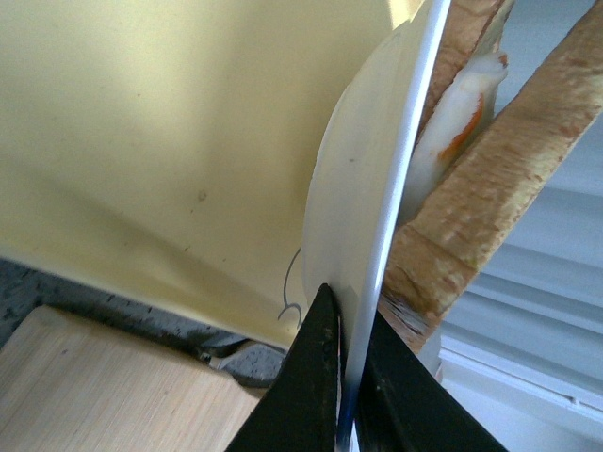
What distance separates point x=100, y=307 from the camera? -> Around 0.107 metres
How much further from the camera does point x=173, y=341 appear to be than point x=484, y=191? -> Around 0.038 metres
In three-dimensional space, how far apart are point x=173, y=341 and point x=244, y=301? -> Around 0.035 metres
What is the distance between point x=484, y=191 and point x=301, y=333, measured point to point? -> Around 0.057 metres
